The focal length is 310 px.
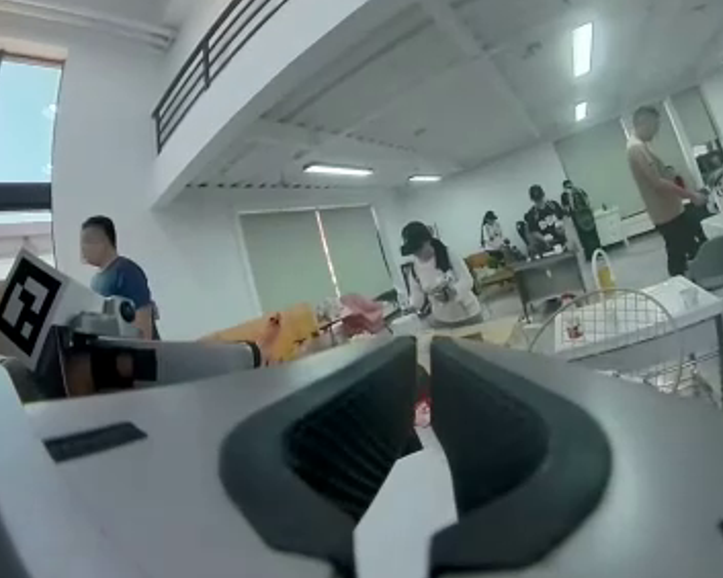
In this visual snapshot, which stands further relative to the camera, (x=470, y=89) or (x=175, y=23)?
(x=175, y=23)

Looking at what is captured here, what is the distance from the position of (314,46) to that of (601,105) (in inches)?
200.06

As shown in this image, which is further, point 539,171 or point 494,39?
point 539,171

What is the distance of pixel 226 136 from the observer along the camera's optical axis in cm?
220.8

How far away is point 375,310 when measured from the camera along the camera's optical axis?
16.726 feet

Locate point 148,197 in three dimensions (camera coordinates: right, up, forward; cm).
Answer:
(-258.9, 90.7, 339.3)

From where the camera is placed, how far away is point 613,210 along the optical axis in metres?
4.011

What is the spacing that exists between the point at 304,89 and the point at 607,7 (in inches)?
107.81

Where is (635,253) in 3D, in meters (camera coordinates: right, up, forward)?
(4.133, 0.266, 3.617)

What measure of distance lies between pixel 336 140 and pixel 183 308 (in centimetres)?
268.9

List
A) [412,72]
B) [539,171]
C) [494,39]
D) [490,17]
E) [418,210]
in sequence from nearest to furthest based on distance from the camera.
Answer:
[490,17] → [494,39] → [412,72] → [539,171] → [418,210]

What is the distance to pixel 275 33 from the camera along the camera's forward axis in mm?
1538

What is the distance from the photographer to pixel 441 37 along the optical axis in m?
1.723

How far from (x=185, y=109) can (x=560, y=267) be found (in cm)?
446.9

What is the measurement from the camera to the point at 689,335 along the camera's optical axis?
809 millimetres

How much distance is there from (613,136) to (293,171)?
5259 mm

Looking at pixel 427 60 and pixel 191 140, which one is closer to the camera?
pixel 427 60

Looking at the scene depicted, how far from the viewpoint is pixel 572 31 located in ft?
4.430

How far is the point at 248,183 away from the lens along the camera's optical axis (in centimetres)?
424.2

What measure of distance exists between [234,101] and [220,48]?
100.1 cm

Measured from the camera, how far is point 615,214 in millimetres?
4003

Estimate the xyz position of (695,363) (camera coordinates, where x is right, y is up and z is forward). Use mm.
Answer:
(1238, -413, 823)

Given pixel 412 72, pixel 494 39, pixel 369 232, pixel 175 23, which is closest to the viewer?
pixel 494 39
